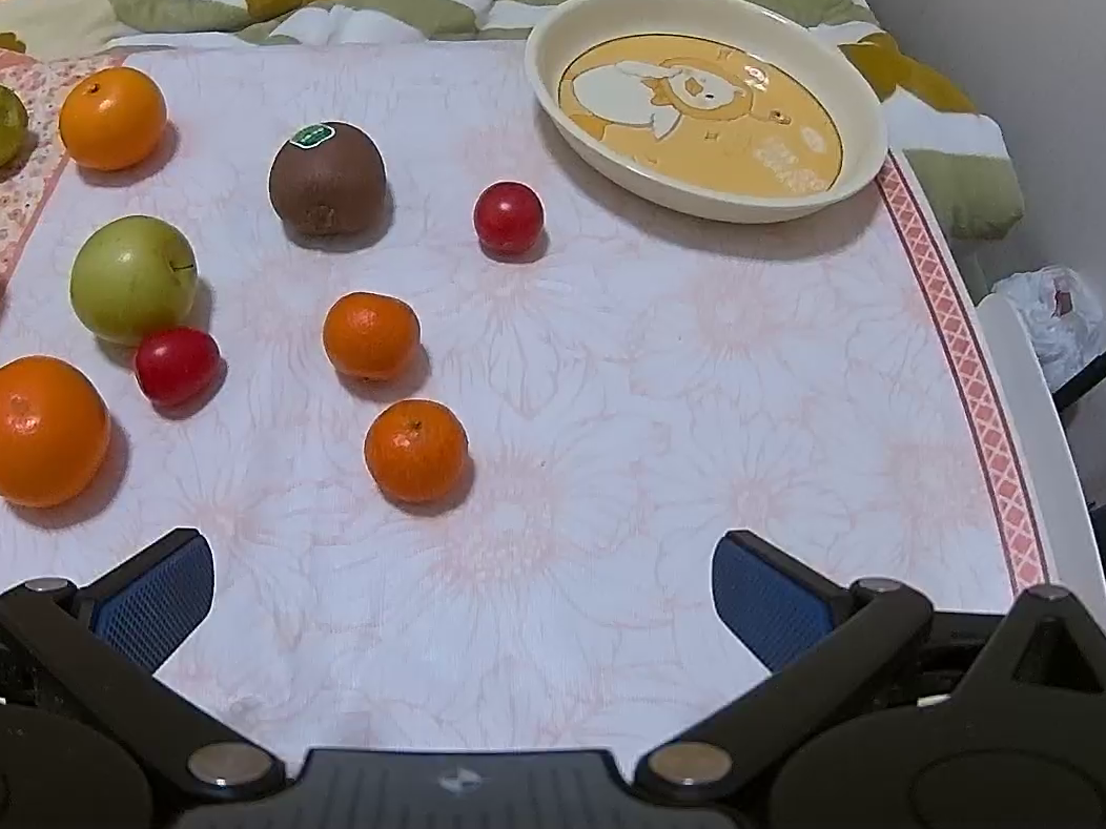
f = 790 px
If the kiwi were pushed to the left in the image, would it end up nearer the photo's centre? No.
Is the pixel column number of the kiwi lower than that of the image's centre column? Yes.
